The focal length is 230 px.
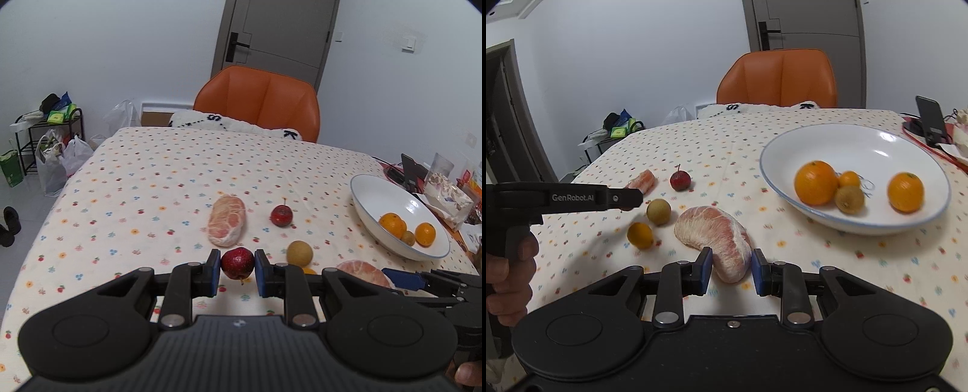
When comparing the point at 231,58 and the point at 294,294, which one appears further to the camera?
the point at 231,58

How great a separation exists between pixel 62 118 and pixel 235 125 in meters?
1.355

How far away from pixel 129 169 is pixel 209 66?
145.4 cm

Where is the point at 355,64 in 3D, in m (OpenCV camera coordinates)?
(0.797, -0.945, 1.184)

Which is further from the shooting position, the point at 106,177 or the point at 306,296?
the point at 106,177

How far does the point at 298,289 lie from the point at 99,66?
72.45 inches

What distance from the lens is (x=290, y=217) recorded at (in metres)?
0.256

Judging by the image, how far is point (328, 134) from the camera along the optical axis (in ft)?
5.075

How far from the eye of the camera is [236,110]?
0.822 m

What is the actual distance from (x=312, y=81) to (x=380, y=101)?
726 mm

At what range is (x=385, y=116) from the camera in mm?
1019

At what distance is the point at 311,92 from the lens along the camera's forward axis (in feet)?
2.426

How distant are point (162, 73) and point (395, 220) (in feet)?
5.433

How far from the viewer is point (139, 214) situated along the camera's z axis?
230 millimetres

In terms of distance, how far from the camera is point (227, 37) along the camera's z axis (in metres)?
1.292

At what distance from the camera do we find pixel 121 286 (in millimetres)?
83

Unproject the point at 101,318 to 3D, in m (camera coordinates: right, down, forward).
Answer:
(-0.043, 0.036, 0.053)

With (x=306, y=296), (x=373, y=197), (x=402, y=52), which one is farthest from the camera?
(x=402, y=52)

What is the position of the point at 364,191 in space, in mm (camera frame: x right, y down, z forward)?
(213, -19, 340)

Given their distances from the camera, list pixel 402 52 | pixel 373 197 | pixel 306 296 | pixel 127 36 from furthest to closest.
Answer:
pixel 127 36
pixel 402 52
pixel 373 197
pixel 306 296

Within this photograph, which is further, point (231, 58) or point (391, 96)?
point (231, 58)

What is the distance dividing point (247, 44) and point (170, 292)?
173.5cm

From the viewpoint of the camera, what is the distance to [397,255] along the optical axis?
0.246m
